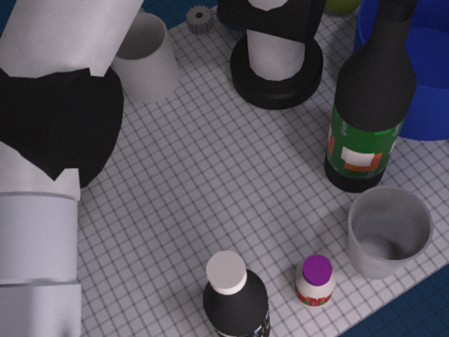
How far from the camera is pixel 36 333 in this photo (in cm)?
34.3

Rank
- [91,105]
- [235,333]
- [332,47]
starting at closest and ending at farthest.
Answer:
[91,105] < [235,333] < [332,47]

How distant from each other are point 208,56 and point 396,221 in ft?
1.213

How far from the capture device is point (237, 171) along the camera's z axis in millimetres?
698

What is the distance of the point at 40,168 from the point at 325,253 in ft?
1.254

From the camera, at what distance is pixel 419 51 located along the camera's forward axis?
0.753 metres

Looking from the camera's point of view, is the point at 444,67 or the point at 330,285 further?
the point at 444,67

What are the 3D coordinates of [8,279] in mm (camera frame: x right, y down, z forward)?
(-142, 73, 347)

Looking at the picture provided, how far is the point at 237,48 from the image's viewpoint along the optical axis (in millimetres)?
748

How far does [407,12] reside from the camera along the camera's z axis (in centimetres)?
41.9

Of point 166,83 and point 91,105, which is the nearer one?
point 91,105

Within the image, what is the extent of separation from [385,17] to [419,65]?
34.6cm

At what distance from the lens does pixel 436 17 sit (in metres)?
0.750

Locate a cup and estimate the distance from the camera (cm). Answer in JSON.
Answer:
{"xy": [387, 230], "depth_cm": 62.1}

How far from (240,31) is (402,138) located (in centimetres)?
28.4

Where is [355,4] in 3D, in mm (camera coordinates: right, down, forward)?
(191, -239, 768)

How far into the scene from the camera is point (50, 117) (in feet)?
1.141

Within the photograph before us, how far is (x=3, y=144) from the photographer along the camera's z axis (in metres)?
0.364
